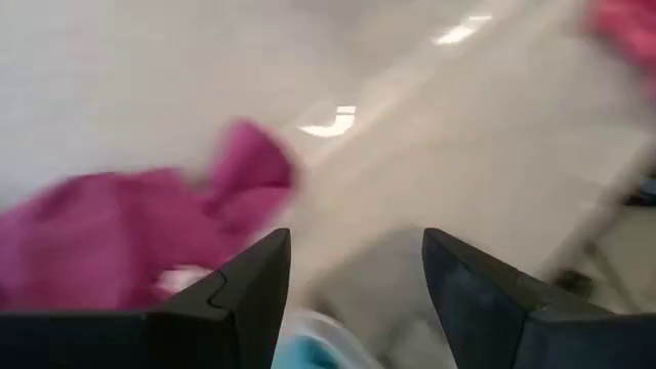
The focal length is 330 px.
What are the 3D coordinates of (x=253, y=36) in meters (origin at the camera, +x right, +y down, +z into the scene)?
(-0.076, -0.149, 0.326)

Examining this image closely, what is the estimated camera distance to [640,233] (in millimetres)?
520

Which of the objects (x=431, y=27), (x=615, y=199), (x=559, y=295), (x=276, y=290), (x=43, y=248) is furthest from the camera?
(x=615, y=199)

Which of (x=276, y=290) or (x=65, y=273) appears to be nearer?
(x=276, y=290)

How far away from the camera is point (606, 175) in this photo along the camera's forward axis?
1.605 feet

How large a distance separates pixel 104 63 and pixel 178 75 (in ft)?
0.20

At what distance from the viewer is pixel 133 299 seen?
24.4 cm

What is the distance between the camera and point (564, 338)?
2.03 inches

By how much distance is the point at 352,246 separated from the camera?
364 mm

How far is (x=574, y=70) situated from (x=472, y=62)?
0.18 metres

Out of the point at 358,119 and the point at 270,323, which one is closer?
the point at 270,323

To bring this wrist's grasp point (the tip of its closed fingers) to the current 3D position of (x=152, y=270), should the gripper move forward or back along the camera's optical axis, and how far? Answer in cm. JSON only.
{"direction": "forward", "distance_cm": 14.9}

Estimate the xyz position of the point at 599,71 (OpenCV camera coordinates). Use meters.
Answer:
(0.394, -0.170, 0.480)

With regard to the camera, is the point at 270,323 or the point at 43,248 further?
the point at 43,248

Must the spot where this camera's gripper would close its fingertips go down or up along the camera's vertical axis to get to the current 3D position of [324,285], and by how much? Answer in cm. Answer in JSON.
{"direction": "down", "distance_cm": 8.6}

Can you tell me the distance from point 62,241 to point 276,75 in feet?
0.75

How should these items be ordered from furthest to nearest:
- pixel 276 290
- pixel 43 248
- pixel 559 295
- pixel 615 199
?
pixel 615 199 → pixel 43 248 → pixel 276 290 → pixel 559 295

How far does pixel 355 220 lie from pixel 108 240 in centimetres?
22.6

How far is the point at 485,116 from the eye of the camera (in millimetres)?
415

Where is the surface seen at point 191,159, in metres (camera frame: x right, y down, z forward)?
(-0.131, -0.026, 0.311)

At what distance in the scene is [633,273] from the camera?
517mm

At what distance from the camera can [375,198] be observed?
37.0 cm

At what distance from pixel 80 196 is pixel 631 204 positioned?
28.06 inches

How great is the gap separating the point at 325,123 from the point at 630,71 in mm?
501

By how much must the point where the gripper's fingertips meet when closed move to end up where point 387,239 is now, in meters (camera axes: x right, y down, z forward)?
(0.055, 0.040, 0.267)

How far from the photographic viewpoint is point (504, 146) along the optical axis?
426 mm

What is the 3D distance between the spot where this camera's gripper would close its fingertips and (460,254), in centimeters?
3.4
